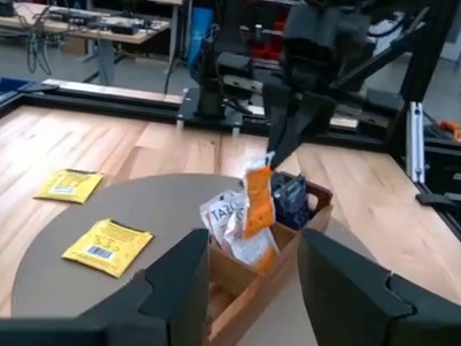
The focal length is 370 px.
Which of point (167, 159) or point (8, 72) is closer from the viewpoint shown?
point (167, 159)

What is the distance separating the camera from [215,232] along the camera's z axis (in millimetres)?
340

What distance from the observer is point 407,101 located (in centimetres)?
69.3

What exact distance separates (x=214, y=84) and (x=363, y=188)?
31.4 centimetres

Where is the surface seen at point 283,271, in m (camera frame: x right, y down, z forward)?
(0.050, 0.094, 0.354)

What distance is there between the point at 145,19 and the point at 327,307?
251.6 cm

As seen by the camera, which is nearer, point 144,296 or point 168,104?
point 144,296

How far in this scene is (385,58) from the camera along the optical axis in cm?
66.2

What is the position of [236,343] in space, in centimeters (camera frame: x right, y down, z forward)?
(0.5, 14.3, 30.7)

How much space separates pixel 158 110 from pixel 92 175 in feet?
0.879

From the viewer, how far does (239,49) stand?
2.116ft

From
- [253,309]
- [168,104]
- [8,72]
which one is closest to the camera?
[253,309]

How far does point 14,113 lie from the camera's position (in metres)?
0.672

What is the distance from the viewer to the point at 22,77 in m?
2.999

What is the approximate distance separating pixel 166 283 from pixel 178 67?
3915 millimetres

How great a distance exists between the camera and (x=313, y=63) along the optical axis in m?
0.357

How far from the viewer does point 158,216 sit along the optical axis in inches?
17.77

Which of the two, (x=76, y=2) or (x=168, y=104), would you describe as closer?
(x=168, y=104)

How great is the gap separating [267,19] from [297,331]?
4.045 metres

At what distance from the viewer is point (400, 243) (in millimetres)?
474

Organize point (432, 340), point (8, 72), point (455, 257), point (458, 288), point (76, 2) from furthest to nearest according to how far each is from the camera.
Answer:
point (76, 2) > point (8, 72) > point (455, 257) > point (458, 288) > point (432, 340)

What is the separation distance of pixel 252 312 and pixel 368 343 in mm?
264

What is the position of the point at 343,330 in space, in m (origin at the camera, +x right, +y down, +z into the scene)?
(0.023, 0.033, 0.076)
